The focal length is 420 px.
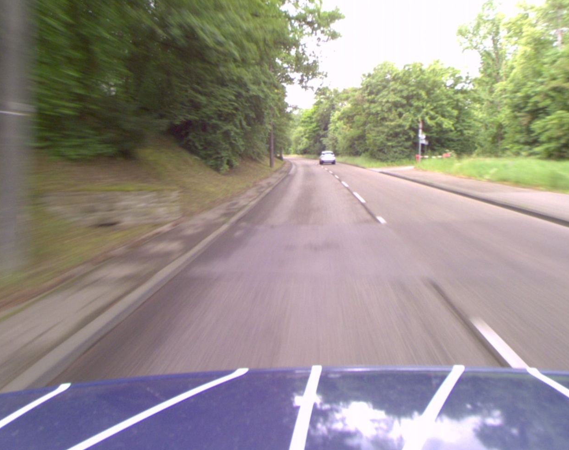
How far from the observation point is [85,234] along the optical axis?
26.3 ft

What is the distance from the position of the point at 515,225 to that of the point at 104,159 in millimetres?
10305

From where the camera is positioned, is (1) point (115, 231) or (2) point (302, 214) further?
(2) point (302, 214)

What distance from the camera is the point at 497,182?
1744 centimetres

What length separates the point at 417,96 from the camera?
120ft

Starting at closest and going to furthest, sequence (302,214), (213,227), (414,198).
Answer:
(213,227) → (302,214) → (414,198)

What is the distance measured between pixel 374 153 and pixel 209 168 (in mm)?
31103

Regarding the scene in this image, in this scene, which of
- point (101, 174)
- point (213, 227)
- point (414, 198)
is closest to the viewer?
point (213, 227)

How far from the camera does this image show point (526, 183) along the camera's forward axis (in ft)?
49.1

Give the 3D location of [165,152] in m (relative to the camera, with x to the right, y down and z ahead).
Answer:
(-4.47, -2.82, 16.24)

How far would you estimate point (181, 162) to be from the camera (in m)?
16.6

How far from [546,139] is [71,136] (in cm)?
2644

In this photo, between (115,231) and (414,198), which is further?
(414,198)

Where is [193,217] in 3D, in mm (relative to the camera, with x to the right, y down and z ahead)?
(-2173, -228, 10595)

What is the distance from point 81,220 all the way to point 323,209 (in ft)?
20.9

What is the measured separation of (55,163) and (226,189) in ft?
24.7

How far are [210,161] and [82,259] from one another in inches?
509

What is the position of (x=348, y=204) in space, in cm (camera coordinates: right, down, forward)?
(218, -70, 1377)

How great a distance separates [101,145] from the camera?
1033 centimetres

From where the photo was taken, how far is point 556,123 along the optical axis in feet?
73.9

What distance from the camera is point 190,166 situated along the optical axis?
16.9 metres

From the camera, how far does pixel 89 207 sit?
26.3ft

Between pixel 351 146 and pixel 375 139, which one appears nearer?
pixel 375 139
